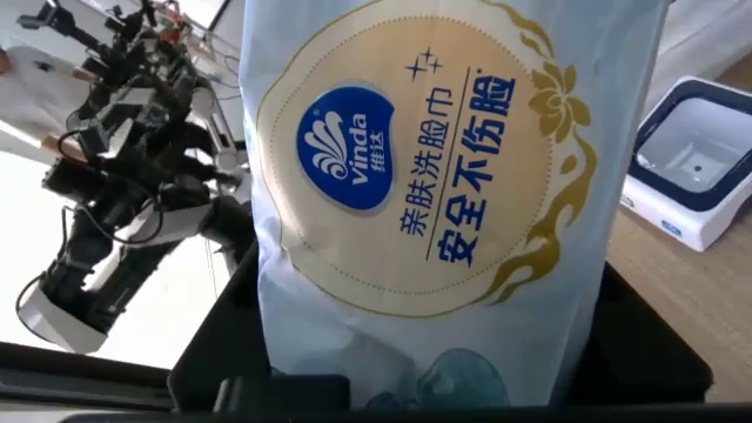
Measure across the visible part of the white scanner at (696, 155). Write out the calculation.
Real span ≈ 13.1 cm
Edges: (675, 237), (716, 82)
Span in pixels = √((716 − 675)² + (237 − 82)²) = 160 px
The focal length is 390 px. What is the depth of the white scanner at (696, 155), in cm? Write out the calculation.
Depth = focal length × real span / span in pixels = 390 × 13.1 / 160 = 31.9 cm
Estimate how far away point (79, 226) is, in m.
0.535
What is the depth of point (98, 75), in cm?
112.6
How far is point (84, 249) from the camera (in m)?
0.544
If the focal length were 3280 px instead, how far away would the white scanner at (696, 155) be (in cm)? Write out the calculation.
Depth = focal length × real span / span in pixels = 3280 × 13.1 / 160 = 268.6 cm
